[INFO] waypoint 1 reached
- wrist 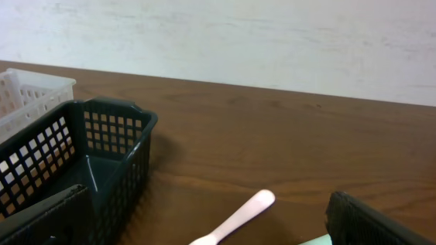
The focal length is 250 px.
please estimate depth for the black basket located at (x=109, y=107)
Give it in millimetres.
305
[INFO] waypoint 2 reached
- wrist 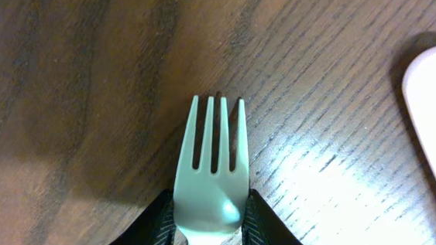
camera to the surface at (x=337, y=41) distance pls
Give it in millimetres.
80
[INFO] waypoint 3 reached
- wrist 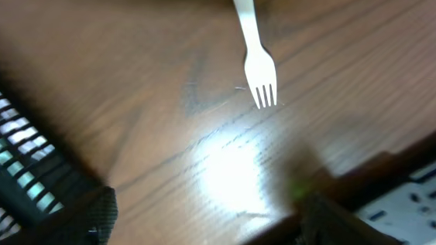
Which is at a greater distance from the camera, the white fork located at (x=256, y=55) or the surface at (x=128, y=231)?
surface at (x=128, y=231)
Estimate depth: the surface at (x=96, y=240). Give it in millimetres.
85
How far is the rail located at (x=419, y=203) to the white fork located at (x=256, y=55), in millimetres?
186
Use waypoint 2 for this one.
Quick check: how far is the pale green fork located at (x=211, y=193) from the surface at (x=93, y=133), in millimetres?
46
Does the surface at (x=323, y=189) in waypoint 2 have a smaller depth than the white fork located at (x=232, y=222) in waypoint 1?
Yes
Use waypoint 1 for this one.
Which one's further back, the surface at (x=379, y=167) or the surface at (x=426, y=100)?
surface at (x=426, y=100)
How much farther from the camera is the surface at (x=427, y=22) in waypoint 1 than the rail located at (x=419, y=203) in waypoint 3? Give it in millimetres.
295
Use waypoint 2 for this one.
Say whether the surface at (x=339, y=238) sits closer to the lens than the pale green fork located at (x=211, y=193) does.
No
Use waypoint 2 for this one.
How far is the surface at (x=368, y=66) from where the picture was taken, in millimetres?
84
